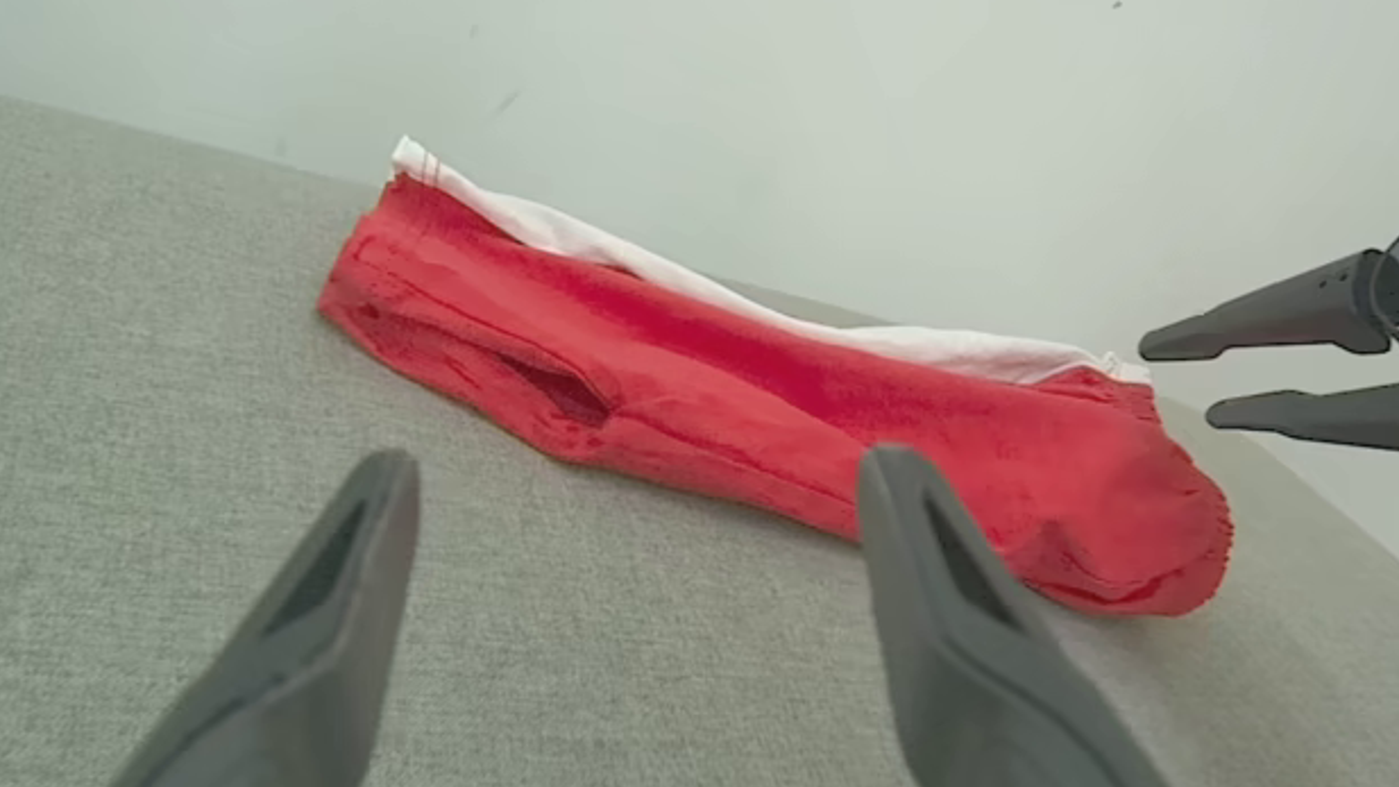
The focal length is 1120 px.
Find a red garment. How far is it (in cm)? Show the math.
Location: (670, 391)
Edge pixels: (333, 272), (1230, 530)
Size in the image = sqrt((1230 - 333)**2 + (530 - 272)**2) = 933 px
Real size ~ 28.2 cm
Depth = focal length * real size / size in the image = 1120 * 28.2 / 933 = 33.9 cm
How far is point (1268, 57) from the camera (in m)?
0.817
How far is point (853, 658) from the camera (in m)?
0.286
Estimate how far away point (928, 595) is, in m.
0.084
